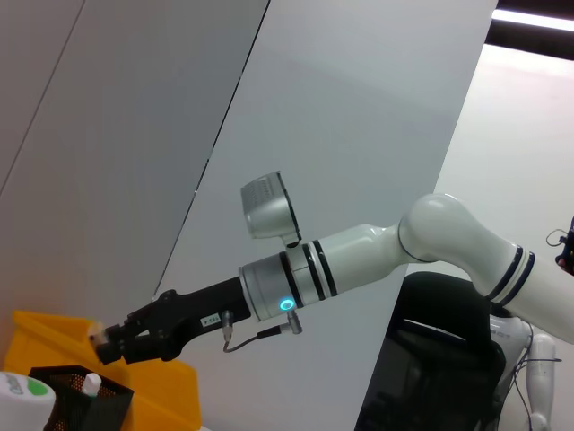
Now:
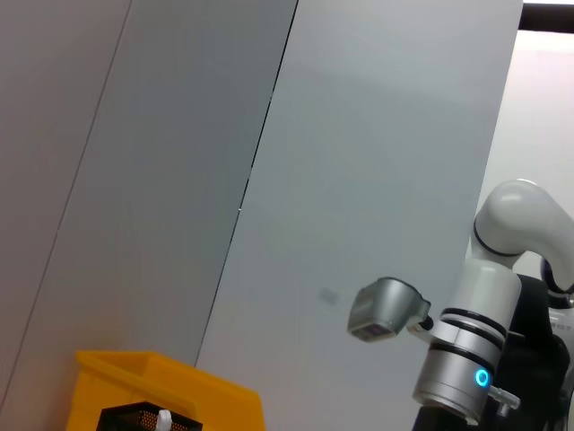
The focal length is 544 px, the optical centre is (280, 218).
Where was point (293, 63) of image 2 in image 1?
[265, 47]
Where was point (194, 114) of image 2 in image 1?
[158, 85]
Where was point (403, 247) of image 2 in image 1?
hidden
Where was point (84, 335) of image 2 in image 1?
[23, 295]
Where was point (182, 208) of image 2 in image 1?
[138, 179]
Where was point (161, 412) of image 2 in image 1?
[90, 376]
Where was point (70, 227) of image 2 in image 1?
[17, 184]
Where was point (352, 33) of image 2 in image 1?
[326, 25]
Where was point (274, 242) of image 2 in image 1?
[229, 224]
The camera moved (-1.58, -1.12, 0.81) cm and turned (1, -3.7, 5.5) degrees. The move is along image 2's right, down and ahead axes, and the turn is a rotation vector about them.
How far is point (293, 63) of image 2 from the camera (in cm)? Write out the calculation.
Match in image 1: (265, 47)
Lens distortion: small
Corrected for the turn = (265, 47) rotated by (-1, 3.7, -5.5) degrees = (284, 58)
Disparity in x = 284 - 293 = -9 px, too small to triangulate
Estimated depth ≈ 100.1 cm
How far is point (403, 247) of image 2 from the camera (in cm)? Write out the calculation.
Match in image 1: hidden, so can't triangulate
Estimated depth ≈ 90.8 cm
